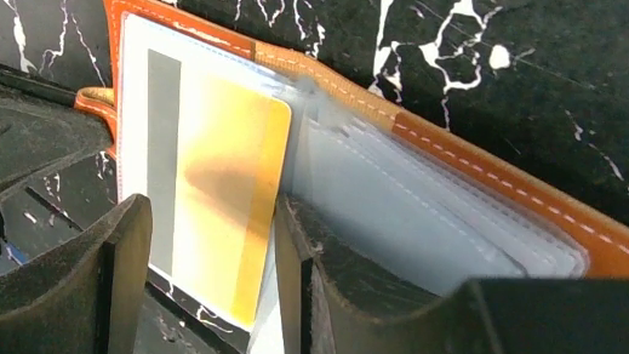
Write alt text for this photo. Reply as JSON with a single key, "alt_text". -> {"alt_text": "Close-up of a gripper at an open card holder with clear plastic sleeves and a gold-coloured card, on a black surface with white veining."}
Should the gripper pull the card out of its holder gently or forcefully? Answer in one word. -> Gently
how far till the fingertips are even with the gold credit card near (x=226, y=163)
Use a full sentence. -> Along the tool axis, the gold credit card near (x=226, y=163) sits beyond the tool tip by 1.0 cm.
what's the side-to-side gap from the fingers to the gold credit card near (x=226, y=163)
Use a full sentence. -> The lateral offset of the gold credit card near (x=226, y=163) from the gripper fingertips is 0.5 cm right.
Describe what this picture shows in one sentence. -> A dark gripper reaches toward a shiny yellow-gold card in a wallet-like holder with clear plastic sleeves and stitched brown edging, lying on a black surface with white veins.
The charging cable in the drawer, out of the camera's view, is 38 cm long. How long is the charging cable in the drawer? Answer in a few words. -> 38 cm long
